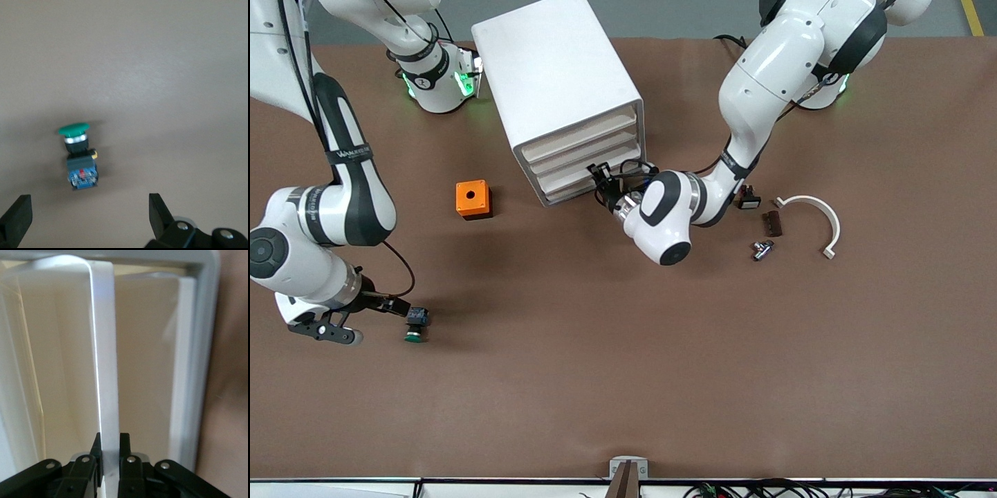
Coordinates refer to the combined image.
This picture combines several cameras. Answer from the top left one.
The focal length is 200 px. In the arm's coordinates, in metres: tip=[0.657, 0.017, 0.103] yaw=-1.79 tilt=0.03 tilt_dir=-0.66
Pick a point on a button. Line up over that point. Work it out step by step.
Button: pixel (77, 154)
Spot straight below the gripper: (93, 167)
Error right in the picture ≈ -0.020 m
Error up in the picture ≈ 0.015 m
Picture right, in the arm's axes = (cos(yaw), sin(yaw)) = (cos(-1.79), sin(-1.79)) = (-0.217, -0.976)
Picture up, in the arm's axes = (-sin(yaw), cos(yaw)) = (0.976, -0.217)
Move = error right × picture right + error up × picture up = -0.020 × (-0.217, -0.976) + 0.015 × (0.976, -0.217) = (0.019, 0.016) m
New position = tip + move = (0.657, 0.017) + (0.019, 0.016) = (0.676, 0.033) m
Distance to move = √(0.019² + 0.016²) = 0.025 m
Already lined up (within 0.02 m)? 0.025 ≥ 0.02, so no
